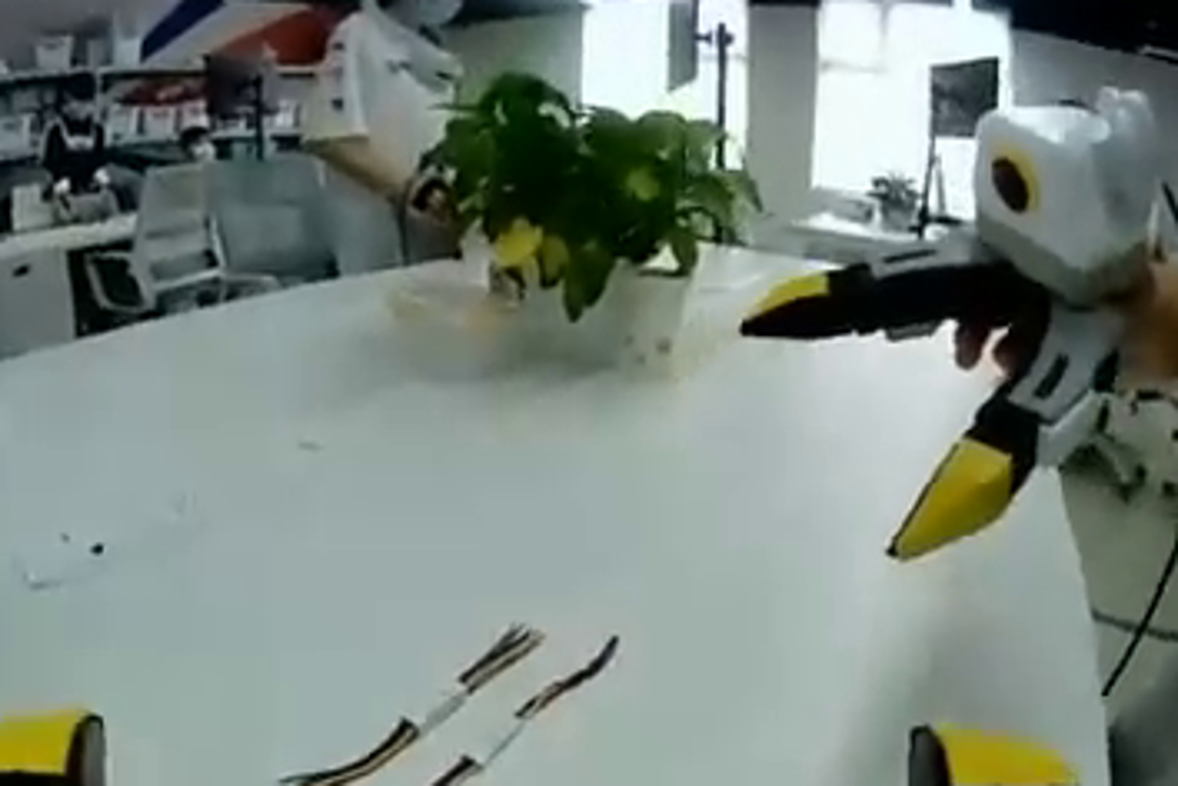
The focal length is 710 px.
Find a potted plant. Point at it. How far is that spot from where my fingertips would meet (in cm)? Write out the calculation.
Where the fingertips would meet: pixel (510, 675), depth ≈ 12.4 cm
Potted plant: pixel (600, 208), depth ≈ 71.3 cm
Forward = object depth - fingertip depth = 71.3 - 12.4 = 58.9 cm
Right of the fingertips ≈ 8.2 cm
Down from the fingertips ≈ -25.4 cm
Total distance = √(forward² + right² + down²) = √(58.9² + 8.2² + (-25.4)²) = 64.7 cm
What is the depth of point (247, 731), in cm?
27.8
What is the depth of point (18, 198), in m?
4.028
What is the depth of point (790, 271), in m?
1.580
